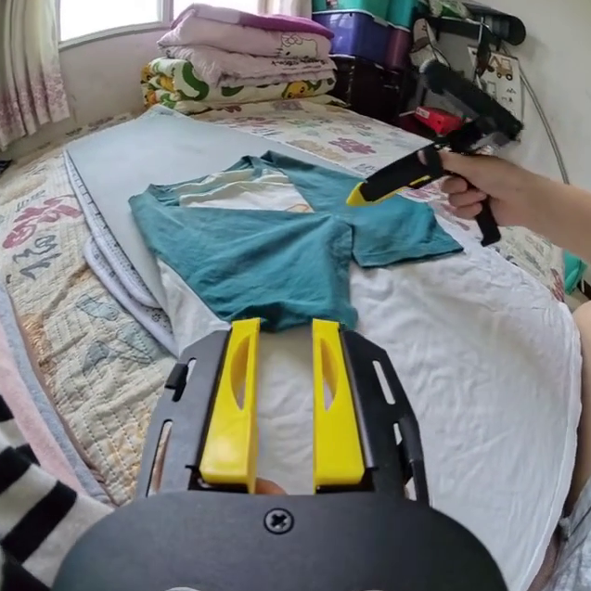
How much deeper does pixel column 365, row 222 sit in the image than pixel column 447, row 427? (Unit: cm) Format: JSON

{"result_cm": 21.2}

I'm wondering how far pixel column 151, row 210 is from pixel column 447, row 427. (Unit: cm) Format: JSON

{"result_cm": 51.0}

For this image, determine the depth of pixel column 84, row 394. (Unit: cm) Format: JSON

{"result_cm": 21.6}

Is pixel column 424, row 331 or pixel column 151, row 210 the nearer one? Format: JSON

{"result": "pixel column 424, row 331"}

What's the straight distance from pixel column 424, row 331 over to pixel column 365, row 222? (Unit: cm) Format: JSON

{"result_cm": 21.9}

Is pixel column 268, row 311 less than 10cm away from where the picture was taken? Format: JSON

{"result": false}

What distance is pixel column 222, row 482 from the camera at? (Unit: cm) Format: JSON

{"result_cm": 5.6}

